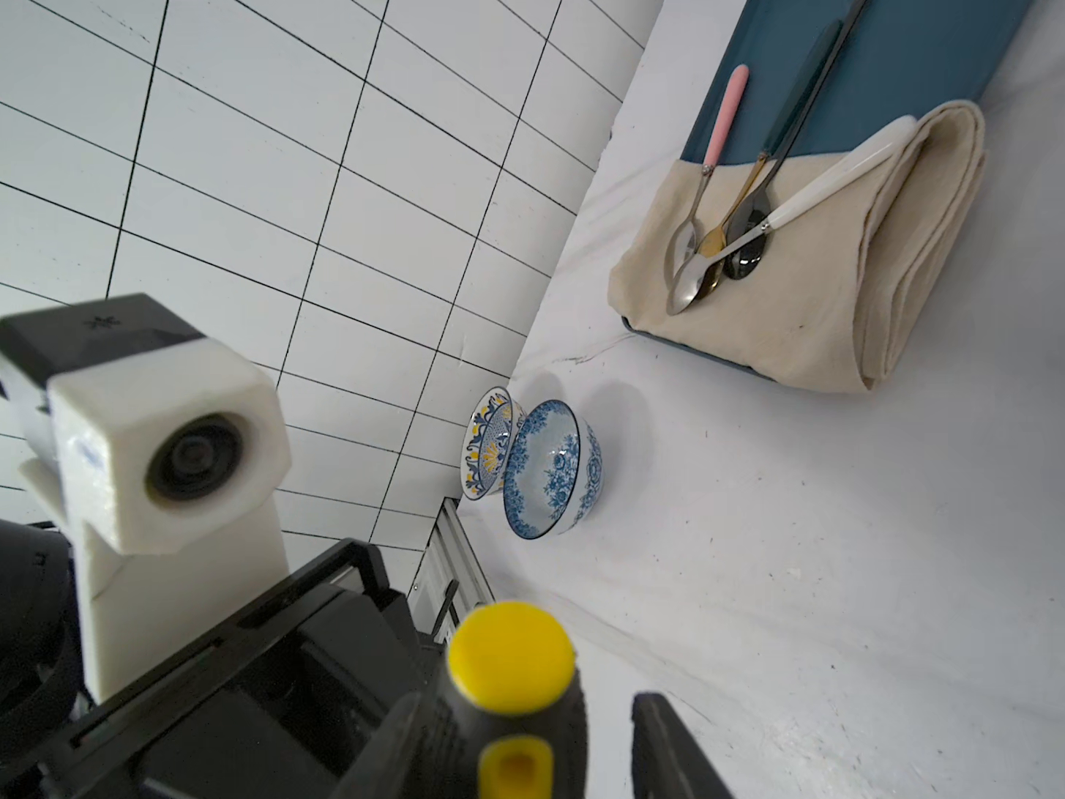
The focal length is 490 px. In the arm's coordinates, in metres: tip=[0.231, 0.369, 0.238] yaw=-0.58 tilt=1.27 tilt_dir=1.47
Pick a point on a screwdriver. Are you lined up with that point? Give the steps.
Screwdriver: pixel (508, 727)
Spot straight below the gripper: (977, 748)
Gap right in the image ≈ 0.019 m (as if seen from straight overhead; perspective puts the point's pixel left of the landing spot)
Gap up in the image ≈ -0.002 m
Image right, in the arm's axes = (cos(yaw), sin(yaw)) = (cos(-0.58), sin(-0.58)) = (0.836, -0.548)
Image up, in the arm's axes = (-sin(yaw), cos(yaw)) = (0.548, 0.836)
Move = gap right × image right + gap up × image up = 0.019 × (0.836, -0.548) + (-0.002) × (0.548, 0.836) = (0.015, -0.012) m
New position = tip + move = (0.231, 0.369) + (0.015, -0.012) = (0.246, 0.357) m
Distance to move = √(0.015² + (-0.012)²) = 0.019 m
Lined up (within 0.02 m)? 0.019 < 0.02, so yes
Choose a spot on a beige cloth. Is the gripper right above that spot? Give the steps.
Beige cloth: pixel (815, 321)
Spot straight below the gripper: (977, 748)
Gap right in the image ≈ 0.009 m (as if seen from straight overhead; perspective puts the point's pixel left of the landing spot)
Gap up in the image ≈ 0.194 m
Image right, in the arm's axes = (cos(yaw), sin(yaw)) = (cos(-0.58), sin(-0.58)) = (0.836, -0.548)
Image up, in the arm's axes = (-sin(yaw), cos(yaw)) = (0.548, 0.836)
Move = gap right × image right + gap up × image up = 0.009 × (0.836, -0.548) + 0.194 × (0.548, 0.836) = (0.114, 0.157) m
New position = tip + move = (0.231, 0.369) + (0.114, 0.157) = (0.345, 0.526) m
Distance to move = √(0.114² + 0.157²) = 0.194 m
Lined up (within 0.02 m)? 0.194 ≥ 0.02, so no
